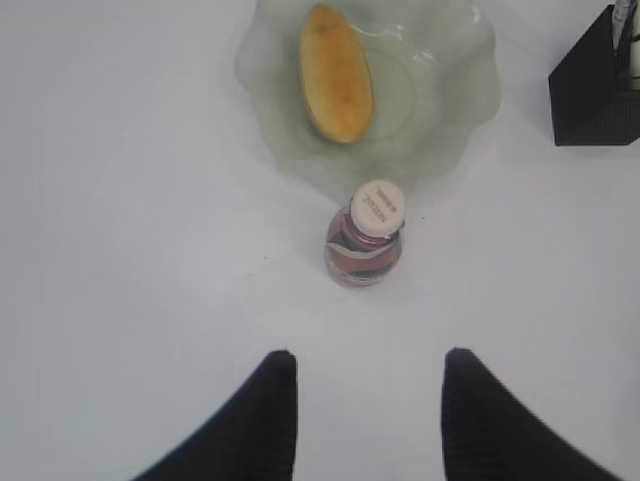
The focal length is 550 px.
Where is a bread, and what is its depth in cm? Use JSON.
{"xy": [333, 65], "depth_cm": 44.1}
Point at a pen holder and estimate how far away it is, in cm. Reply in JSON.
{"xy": [598, 110], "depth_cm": 44.6}
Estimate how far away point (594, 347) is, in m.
0.477
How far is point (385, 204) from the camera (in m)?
0.315
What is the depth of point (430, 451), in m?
0.448
